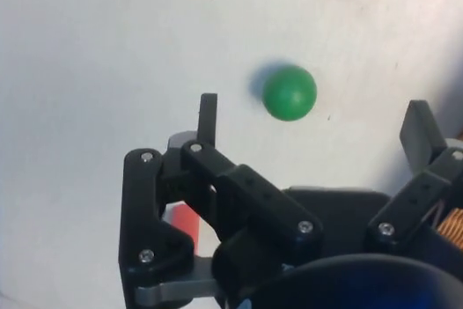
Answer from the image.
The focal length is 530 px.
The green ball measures 4.2 cm across.
